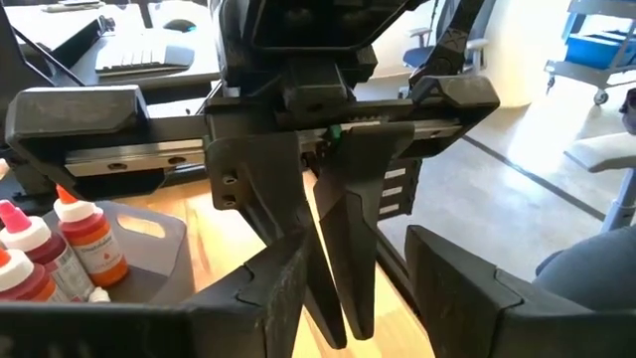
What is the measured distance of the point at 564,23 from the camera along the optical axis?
2359 millimetres

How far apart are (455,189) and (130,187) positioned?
155.6 centimetres

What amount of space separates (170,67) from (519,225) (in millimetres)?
1360

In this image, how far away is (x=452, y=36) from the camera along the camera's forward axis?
1.578 feet

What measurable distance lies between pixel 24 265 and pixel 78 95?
0.17m

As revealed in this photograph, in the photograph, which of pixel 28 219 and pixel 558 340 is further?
pixel 28 219

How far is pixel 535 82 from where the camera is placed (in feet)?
8.42

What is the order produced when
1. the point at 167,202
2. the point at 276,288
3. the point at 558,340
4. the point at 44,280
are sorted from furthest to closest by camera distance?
the point at 167,202
the point at 44,280
the point at 276,288
the point at 558,340

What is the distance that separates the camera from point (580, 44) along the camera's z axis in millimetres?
2237

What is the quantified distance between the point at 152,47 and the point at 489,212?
1.36 meters

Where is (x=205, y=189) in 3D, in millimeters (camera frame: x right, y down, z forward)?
(-171, 10, 474)

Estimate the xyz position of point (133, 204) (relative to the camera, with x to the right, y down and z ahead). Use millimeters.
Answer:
(-257, 29, 440)

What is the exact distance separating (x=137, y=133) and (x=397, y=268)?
0.28m

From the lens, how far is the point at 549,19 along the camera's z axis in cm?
233.4

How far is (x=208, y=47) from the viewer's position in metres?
0.82

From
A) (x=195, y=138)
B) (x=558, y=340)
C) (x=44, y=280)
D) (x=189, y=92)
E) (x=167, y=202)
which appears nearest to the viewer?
(x=558, y=340)

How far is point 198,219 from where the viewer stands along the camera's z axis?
41.8 cm

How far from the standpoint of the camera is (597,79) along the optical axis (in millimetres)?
2195

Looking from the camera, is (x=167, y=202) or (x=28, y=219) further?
(x=167, y=202)

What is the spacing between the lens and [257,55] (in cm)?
11.9

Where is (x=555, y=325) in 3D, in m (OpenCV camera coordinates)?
(0.032, 0.019, 0.043)

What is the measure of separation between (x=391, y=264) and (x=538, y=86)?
116.75 inches
